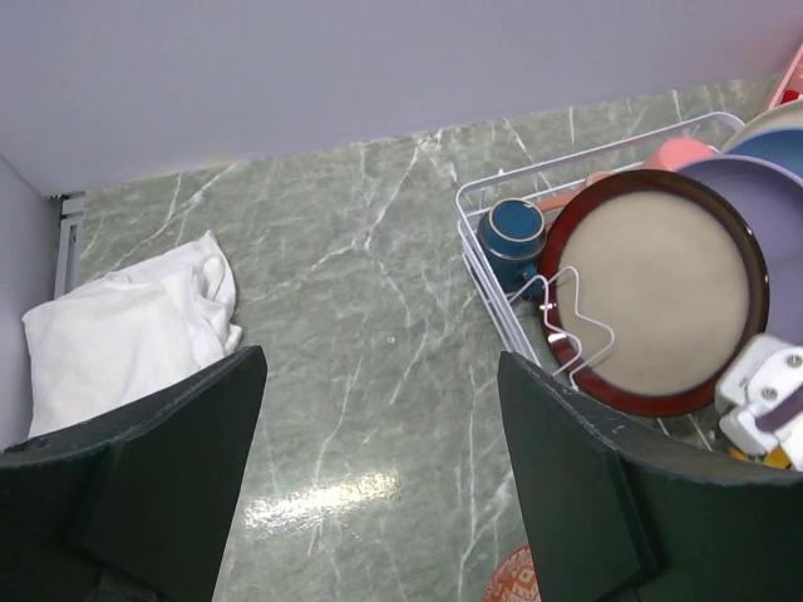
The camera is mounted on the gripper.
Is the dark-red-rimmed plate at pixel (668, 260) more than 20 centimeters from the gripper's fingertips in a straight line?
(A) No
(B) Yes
(B) Yes
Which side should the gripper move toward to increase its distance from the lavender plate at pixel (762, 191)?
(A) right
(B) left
(B) left
